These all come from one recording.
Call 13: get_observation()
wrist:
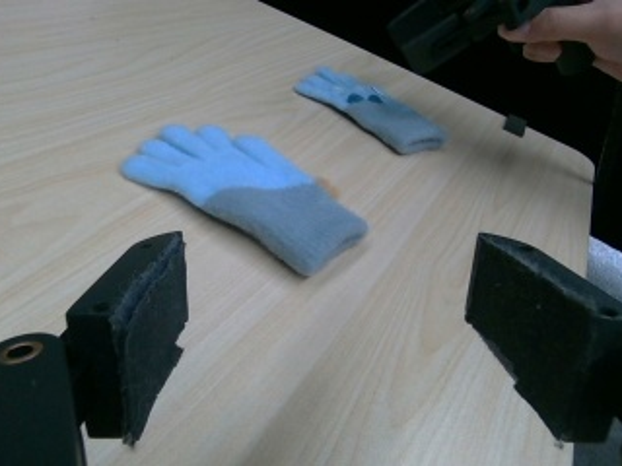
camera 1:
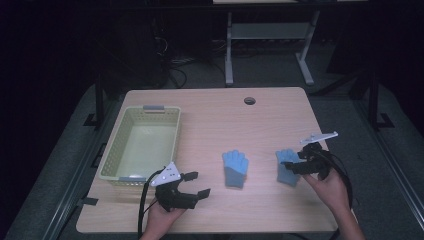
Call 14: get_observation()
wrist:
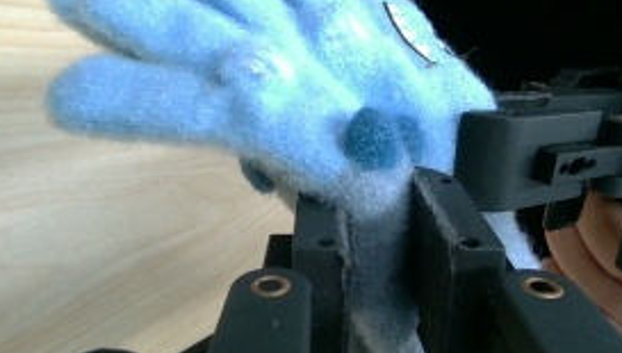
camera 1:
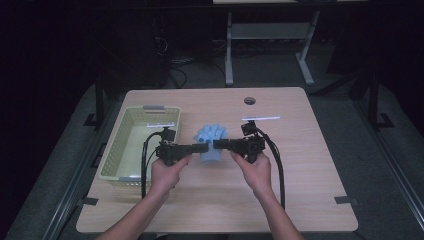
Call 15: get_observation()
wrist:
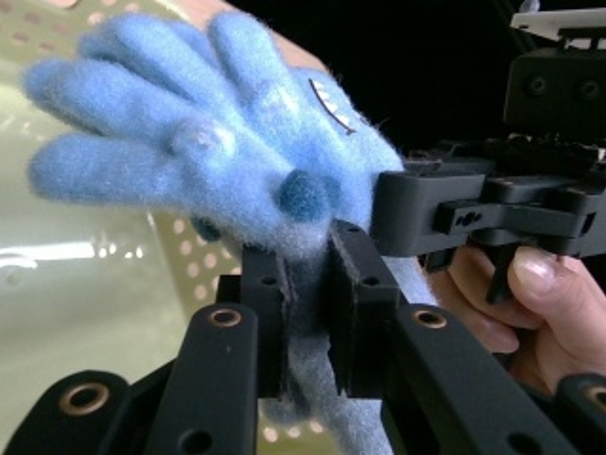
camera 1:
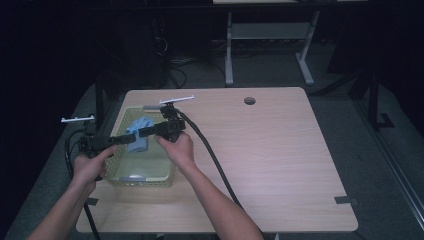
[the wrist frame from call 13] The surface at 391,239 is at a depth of 25.0 centimetres.
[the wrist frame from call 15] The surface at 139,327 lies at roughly 23.3 centimetres from the camera.
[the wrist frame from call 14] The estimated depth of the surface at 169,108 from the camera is 8.1 centimetres.
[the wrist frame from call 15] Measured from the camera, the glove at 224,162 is 8.4 centimetres away.
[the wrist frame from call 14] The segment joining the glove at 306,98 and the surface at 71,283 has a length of 15.8 centimetres.
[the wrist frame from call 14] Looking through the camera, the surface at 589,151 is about 11.9 centimetres away.
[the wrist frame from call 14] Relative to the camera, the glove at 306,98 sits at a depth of 8.6 centimetres.
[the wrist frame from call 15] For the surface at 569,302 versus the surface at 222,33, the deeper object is the surface at 569,302.
